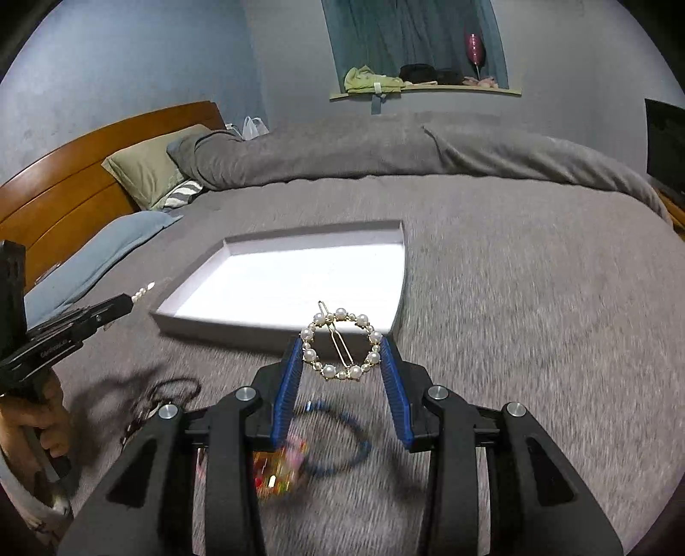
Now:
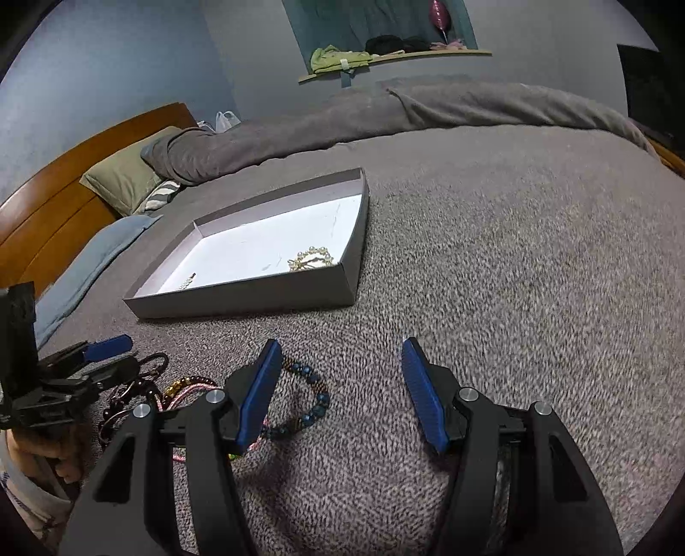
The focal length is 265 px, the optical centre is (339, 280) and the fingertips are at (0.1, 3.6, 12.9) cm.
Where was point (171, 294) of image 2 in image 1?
[203, 322]
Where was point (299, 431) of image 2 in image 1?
[343, 473]
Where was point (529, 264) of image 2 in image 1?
[543, 344]
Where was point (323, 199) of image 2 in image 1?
[360, 242]
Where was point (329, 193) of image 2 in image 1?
[367, 239]
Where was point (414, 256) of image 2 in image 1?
[447, 323]
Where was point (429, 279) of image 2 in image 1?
[460, 349]
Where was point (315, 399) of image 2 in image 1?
[358, 446]
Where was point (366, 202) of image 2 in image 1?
[406, 258]
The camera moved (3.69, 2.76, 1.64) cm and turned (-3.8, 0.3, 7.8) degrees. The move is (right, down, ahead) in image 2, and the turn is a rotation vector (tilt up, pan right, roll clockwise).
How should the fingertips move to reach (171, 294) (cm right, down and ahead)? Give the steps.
In image 1: (203, 322)
Lens distortion: too large to triangulate
Depth by eye ≈ 20.7 cm
Right of the camera ≈ -15.3 cm
Down from the camera ≈ 1.3 cm
Offset = (right, down, depth) − fingertips = (-15.3, 1.3, 20.7) − (0.1, 3.6, 12.9) = (-15.4, -2.3, 7.8) cm
Between the fingers? no
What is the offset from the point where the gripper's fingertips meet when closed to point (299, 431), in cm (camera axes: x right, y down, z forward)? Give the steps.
In image 1: (343, 473)
Lens distortion: too large to triangulate
Depth by eye ≈ 11.5 cm
Right of the camera ≈ -2.0 cm
Down from the camera ≈ 7.5 cm
Offset = (right, down, depth) − fingertips = (-2.0, 7.5, 11.5) − (0.1, 3.6, 12.9) = (-2.1, 3.9, -1.4) cm
Between the fingers? no
